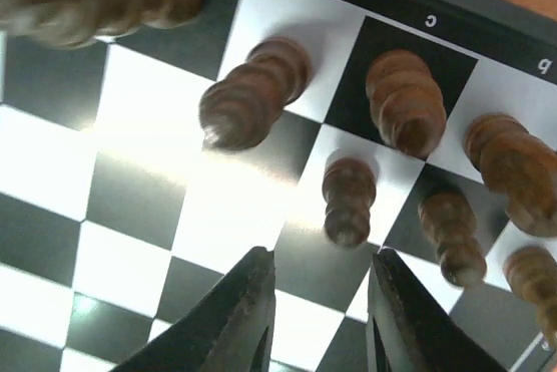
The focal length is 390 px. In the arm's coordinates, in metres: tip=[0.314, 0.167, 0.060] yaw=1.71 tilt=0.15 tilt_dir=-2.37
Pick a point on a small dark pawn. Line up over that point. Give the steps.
Small dark pawn: pixel (348, 180)
Where the gripper would land: (333, 212)
Gap right in the picture ~ 0.004 m
Gap up in the picture ~ 0.016 m
Picture right, in the arm's axes = (cos(yaw), sin(yaw)) = (cos(1.71), sin(1.71)) = (-0.139, 0.990)
Picture up, in the arm's axes = (-sin(yaw), cos(yaw)) = (-0.990, -0.139)
Move = gap right * picture right + gap up * picture up = 0.004 * (-0.139, 0.990) + 0.016 * (-0.990, -0.139) = (-0.016, 0.002) m
New position = tip + move = (0.314, 0.167) + (-0.016, 0.002) = (0.298, 0.169) m
Length of the move = sqrt((-0.016)**2 + 0.002**2) = 0.016 m
Lined up to begin with (within 0.02 m)? 0.016 < 0.02, so yes
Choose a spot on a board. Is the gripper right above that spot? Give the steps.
Board: pixel (125, 221)
Where the gripper would land: (333, 212)
Gap right in the picture ~ -0.070 m
Gap up in the picture ~ -0.007 m
Picture right, in the arm's axes = (cos(yaw), sin(yaw)) = (cos(1.71), sin(1.71)) = (-0.139, 0.990)
Picture up, in the arm's axes = (-sin(yaw), cos(yaw)) = (-0.990, -0.139)
Move = gap right * picture right + gap up * picture up = -0.070 * (-0.139, 0.990) + (-0.007) * (-0.990, -0.139) = (0.017, -0.068) m
New position = tip + move = (0.314, 0.167) + (0.017, -0.068) = (0.331, 0.099) m
Length of the move = sqrt(0.017**2 + (-0.068)**2) = 0.070 m
Lined up (within 0.02 m)? 0.070 >= 0.02, so no
